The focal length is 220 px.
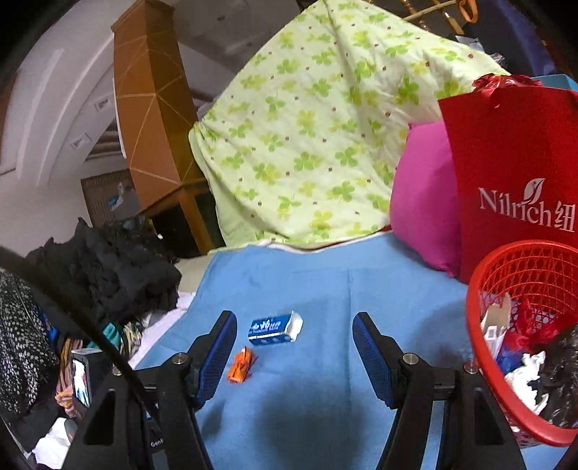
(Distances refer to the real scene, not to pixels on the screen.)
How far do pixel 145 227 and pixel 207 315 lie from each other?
31.01 inches

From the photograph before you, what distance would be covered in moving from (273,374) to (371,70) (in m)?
0.97

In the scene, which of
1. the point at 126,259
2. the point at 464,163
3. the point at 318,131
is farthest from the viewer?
the point at 318,131

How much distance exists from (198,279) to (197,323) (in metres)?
0.31

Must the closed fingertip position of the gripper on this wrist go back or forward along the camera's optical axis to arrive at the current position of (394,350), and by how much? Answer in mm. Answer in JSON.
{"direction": "back", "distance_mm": 51}

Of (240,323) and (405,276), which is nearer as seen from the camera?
(405,276)

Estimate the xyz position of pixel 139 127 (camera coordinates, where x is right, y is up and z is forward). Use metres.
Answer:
(-0.876, 0.727, 0.894)

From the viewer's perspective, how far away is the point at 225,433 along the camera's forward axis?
0.22 metres

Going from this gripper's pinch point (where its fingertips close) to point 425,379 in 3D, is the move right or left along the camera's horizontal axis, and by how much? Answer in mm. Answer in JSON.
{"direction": "right", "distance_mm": 46}

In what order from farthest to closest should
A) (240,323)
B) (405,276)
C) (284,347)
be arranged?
(240,323)
(405,276)
(284,347)

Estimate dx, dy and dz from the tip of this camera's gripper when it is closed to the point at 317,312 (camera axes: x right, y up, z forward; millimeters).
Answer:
(51, -82, 305)

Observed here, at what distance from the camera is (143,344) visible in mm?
529

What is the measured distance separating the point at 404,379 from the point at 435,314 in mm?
307

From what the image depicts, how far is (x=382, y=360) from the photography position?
0.07 m

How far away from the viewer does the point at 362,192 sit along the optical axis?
0.88 meters

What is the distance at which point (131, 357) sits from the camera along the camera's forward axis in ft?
1.57

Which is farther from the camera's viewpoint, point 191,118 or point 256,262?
point 191,118

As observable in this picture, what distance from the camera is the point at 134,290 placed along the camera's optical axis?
57.1 centimetres

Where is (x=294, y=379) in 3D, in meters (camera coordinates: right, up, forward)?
(0.003, -0.187, 0.294)

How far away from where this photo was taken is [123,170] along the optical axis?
11.579 ft

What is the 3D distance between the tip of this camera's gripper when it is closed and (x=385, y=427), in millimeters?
191

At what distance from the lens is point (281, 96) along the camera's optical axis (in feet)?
2.98

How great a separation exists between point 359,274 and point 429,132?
412 millimetres

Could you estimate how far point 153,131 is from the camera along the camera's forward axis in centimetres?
89.4

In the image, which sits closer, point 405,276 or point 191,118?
point 405,276

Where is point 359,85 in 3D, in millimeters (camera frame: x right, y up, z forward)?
(265, 656, 650)

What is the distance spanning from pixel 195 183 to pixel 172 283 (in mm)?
571
